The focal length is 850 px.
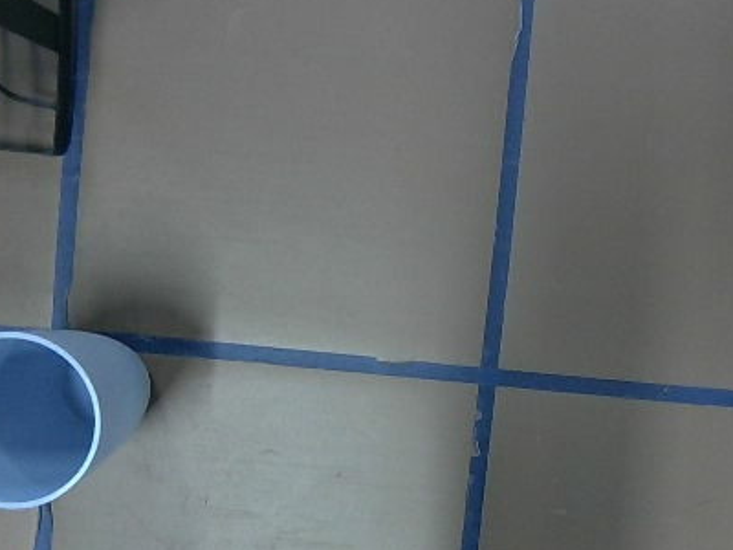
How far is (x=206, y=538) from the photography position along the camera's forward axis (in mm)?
490

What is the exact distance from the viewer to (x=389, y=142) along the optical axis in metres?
0.48

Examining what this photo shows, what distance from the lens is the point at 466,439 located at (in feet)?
1.56

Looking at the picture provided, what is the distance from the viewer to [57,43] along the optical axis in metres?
0.48

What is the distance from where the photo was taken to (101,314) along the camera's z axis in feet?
1.62

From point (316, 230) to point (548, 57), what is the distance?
0.16 metres

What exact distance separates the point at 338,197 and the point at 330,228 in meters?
0.02

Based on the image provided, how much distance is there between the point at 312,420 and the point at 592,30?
10.61 inches

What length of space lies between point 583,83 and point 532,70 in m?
0.03

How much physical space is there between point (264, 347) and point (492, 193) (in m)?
0.15

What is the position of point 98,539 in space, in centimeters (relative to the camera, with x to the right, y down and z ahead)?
(-15.2, 15.1, 49.5)

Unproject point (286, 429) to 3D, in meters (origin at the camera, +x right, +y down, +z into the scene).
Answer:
(-0.045, 0.088, 0.485)

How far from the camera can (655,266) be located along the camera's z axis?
0.47 metres

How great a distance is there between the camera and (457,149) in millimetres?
476

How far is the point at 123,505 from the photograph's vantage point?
49.3 cm

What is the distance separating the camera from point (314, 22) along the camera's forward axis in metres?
0.48

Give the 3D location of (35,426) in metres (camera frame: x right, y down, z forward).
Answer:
(-0.174, 0.080, 0.466)

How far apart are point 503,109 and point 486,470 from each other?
0.670 ft
